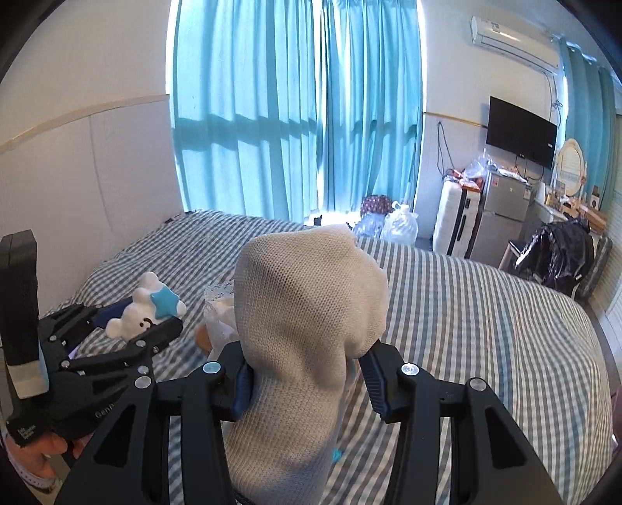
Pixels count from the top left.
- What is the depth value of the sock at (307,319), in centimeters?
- About 7.9 centimeters.
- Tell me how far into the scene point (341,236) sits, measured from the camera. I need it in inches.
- I'd say 3.7 inches.
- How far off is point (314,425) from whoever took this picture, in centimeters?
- The depth is 7.6 centimeters.
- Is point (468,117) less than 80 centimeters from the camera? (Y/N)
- N.
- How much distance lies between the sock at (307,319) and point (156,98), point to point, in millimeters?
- 955 millimeters or so.
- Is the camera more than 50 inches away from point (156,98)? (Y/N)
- N.
